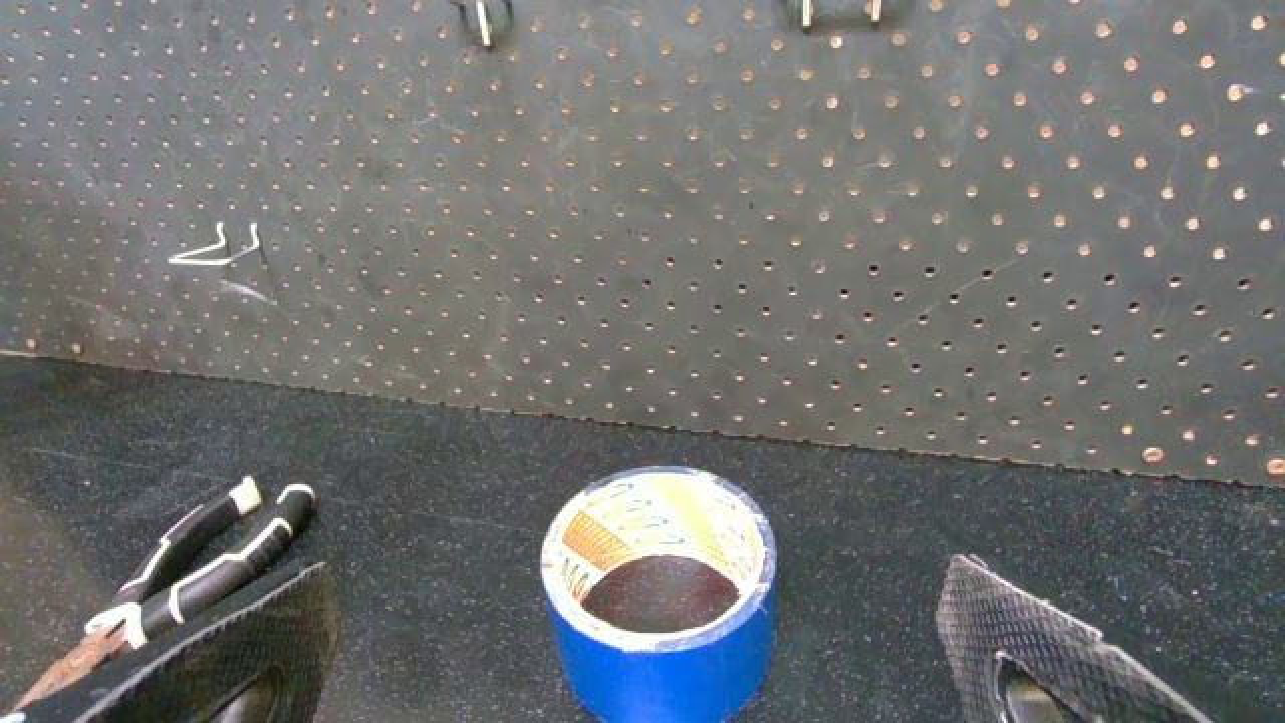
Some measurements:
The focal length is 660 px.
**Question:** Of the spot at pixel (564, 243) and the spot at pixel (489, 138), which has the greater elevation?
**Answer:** spot at pixel (489, 138)

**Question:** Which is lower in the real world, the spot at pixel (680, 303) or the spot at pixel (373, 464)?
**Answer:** spot at pixel (373, 464)

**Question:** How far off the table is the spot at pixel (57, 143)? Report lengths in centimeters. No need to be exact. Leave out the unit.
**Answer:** 17

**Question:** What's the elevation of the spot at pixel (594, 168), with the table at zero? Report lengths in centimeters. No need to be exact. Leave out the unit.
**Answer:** 15

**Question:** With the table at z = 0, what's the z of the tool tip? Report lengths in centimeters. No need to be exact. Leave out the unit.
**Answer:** 16

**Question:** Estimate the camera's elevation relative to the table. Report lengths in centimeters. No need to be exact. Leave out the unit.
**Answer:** 23

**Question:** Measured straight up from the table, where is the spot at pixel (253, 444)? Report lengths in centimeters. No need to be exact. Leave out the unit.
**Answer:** 0

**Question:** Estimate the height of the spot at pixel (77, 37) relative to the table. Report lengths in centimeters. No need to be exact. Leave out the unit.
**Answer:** 23

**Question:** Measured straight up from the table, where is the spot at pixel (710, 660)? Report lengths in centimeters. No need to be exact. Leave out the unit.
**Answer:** 4

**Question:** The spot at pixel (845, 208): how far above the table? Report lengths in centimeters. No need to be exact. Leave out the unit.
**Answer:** 13

